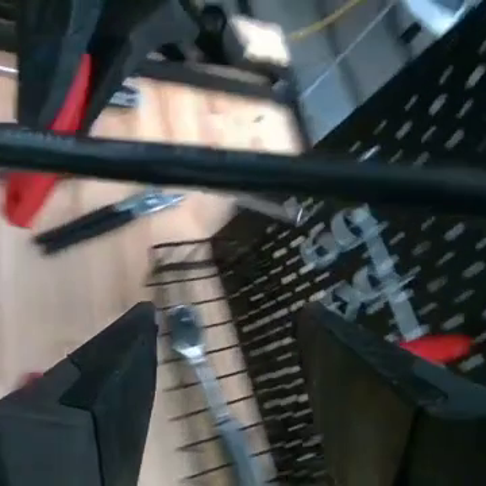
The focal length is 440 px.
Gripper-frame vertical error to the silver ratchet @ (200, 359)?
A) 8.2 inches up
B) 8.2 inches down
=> B)
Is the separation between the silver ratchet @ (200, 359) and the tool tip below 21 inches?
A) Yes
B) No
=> A)
